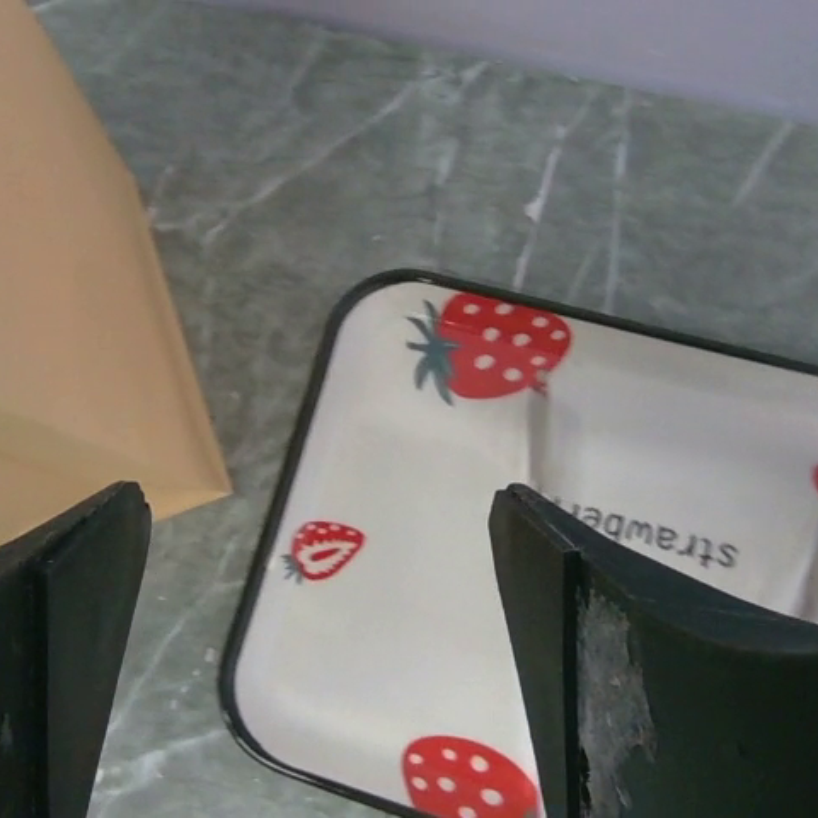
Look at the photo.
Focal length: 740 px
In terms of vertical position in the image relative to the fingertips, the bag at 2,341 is further up.
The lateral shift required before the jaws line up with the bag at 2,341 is 9.6cm left.
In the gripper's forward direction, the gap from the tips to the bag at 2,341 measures 7.3cm.
